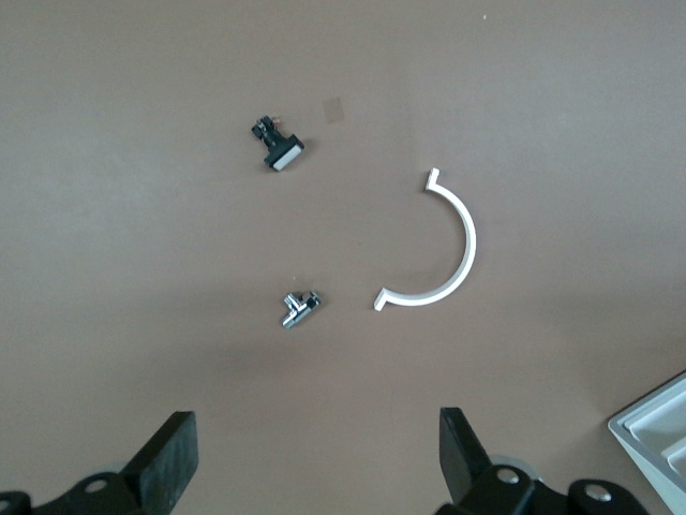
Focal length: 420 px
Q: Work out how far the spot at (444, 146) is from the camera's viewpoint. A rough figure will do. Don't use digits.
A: Twenty-one inches
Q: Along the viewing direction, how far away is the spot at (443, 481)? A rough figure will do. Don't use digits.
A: Twenty-three inches
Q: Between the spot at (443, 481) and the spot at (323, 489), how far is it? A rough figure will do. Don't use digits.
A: Seven inches
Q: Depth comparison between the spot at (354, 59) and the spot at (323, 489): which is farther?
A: The spot at (323, 489)
